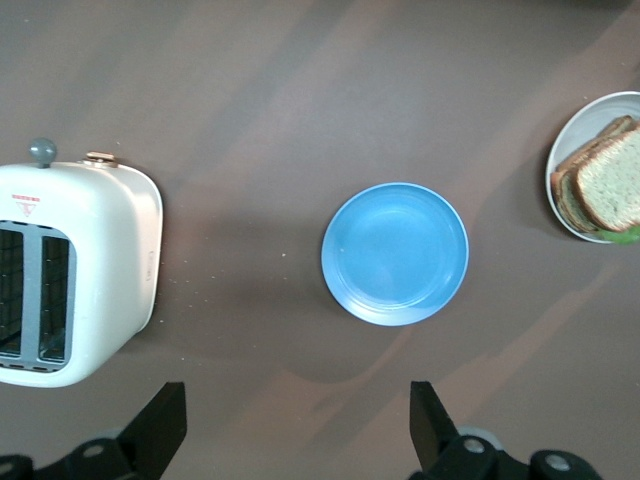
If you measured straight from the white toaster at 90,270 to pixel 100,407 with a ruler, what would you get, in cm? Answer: 32.1cm
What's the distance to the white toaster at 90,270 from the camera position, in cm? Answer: 36.9cm
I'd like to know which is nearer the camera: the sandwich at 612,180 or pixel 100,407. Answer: The sandwich at 612,180
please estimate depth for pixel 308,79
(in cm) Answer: 49.6cm
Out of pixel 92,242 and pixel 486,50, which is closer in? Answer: Pixel 92,242
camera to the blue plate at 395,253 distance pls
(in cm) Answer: 54.4cm
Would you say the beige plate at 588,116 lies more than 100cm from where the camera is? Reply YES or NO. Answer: NO
